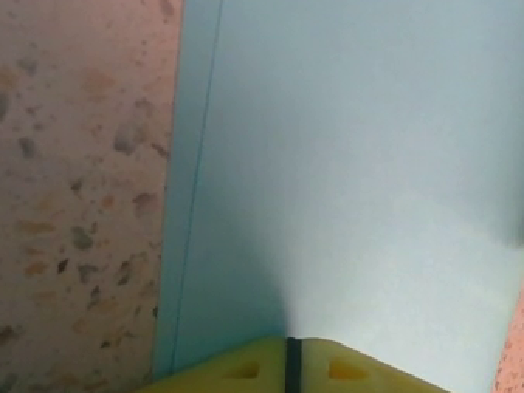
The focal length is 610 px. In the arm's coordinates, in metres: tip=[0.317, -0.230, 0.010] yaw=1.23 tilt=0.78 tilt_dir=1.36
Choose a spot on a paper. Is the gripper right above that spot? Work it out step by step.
Paper: at (394, 88)
Going straight down, the gripper lands at: (282, 362)
Gap right in the picture ~ 0.023 m
Gap up in the picture ~ 0.040 m
Picture right, in the arm's axes = (cos(yaw), sin(yaw)) = (cos(1.23), sin(1.23)) = (0.334, 0.942)
Picture up, in the arm's axes = (-sin(yaw), cos(yaw)) = (-0.942, 0.334)
Move = gap right * picture right + gap up * picture up = 0.023 * (0.334, 0.942) + 0.040 * (-0.942, 0.334) = (-0.030, 0.035) m
Target = tip + move = (0.317, -0.230) + (-0.030, 0.035) = (0.287, -0.195) m
Length of the move = sqrt((-0.030)**2 + 0.035**2) = 0.046 m
Lined up (within 0.02 m)? 0.046 >= 0.02, so no
